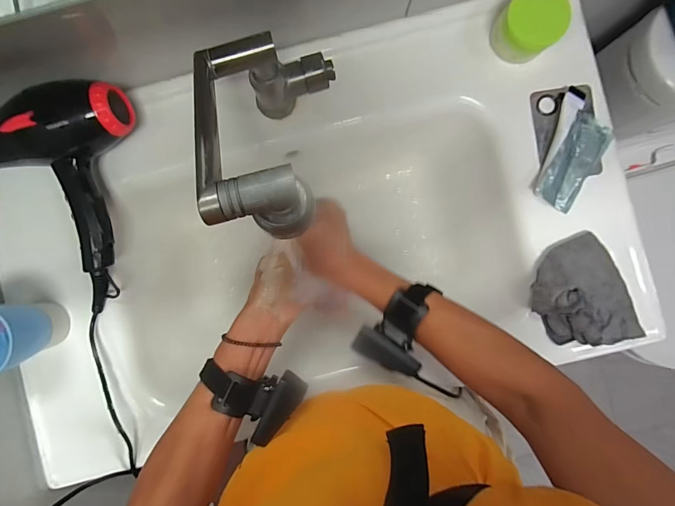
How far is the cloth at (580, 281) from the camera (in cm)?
44.8
